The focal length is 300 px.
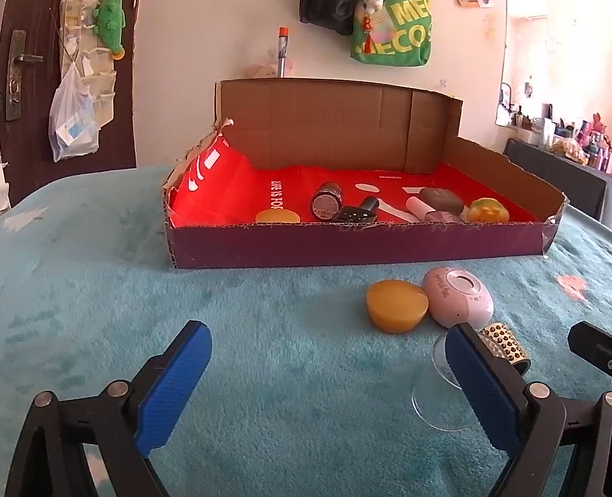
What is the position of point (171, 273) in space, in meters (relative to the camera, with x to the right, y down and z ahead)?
(-0.100, 0.019, 0.209)

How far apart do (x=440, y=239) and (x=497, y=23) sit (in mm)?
1515

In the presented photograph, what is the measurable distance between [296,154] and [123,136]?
1.115 m

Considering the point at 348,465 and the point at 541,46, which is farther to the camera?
the point at 541,46

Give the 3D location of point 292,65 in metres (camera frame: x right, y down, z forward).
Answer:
(-0.065, -0.733, 1.064)

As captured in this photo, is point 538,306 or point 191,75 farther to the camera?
point 191,75

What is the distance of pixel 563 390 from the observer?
0.372 ft

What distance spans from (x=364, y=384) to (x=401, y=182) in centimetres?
34.5

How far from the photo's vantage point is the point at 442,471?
0.092 meters

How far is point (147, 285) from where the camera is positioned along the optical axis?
7.66 inches

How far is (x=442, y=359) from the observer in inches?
5.82

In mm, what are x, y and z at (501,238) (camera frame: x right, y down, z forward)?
(168, -8, 224)

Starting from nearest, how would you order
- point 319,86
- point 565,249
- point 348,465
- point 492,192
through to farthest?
point 348,465 → point 565,249 → point 492,192 → point 319,86

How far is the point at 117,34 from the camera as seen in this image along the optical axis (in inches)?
28.45

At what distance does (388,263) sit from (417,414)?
0.133 meters

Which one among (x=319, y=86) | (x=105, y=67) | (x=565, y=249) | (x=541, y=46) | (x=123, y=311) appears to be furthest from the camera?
(x=541, y=46)

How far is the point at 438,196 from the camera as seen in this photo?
0.319m

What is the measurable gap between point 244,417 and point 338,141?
0.392m

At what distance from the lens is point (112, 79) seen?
86.9 centimetres

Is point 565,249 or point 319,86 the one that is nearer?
point 565,249

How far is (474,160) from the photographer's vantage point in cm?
36.5

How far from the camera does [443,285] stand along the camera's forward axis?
173mm

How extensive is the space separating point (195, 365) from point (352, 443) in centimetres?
7.2
